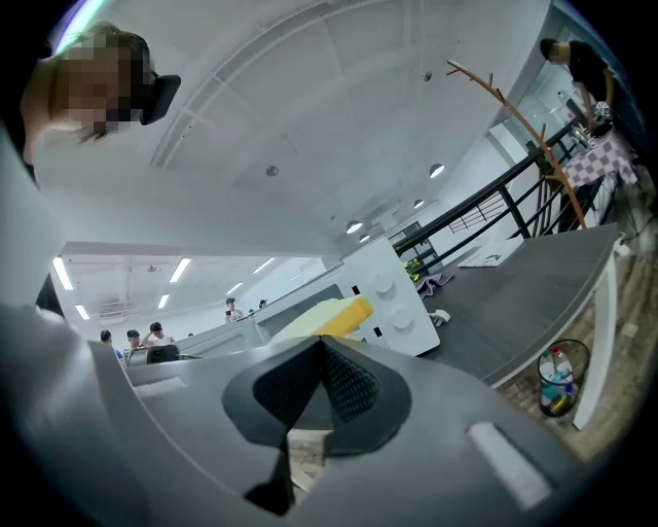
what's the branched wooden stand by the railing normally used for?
hanging coats and hats
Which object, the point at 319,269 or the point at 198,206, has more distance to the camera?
point at 319,269
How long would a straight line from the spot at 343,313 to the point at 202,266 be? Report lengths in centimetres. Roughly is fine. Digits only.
450
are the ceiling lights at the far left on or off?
switched on
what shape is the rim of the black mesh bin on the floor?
The bin's rim is round.
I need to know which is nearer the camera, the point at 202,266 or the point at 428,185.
point at 202,266
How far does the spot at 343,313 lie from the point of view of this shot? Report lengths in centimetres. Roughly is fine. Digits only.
17
